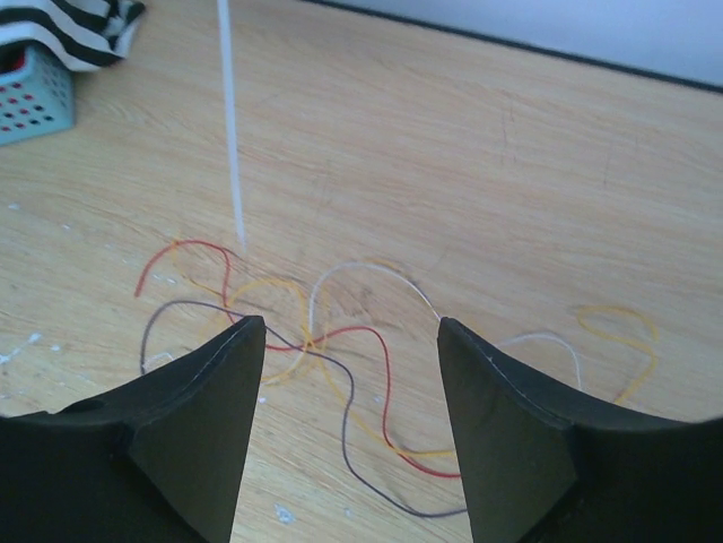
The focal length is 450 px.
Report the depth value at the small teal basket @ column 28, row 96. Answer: About 433 mm.
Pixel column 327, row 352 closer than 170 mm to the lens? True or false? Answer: False.
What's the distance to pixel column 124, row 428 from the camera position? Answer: About 60 mm.
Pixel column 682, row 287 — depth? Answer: About 382 mm.
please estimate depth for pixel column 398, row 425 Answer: About 344 mm.
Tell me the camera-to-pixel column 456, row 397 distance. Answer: About 126 mm.
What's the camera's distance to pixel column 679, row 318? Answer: About 371 mm.
